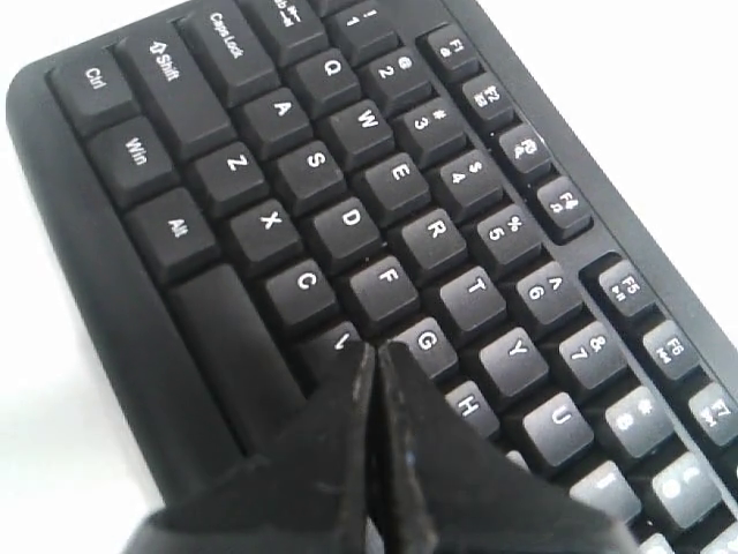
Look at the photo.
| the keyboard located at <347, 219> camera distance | 15.3 centimeters |
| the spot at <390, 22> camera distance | 17.4 centimeters |
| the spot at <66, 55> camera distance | 16.2 centimeters |
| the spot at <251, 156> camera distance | 15.6 centimeters |
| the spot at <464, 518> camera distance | 5.5 centimeters |
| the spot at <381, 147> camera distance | 16.2 centimeters |
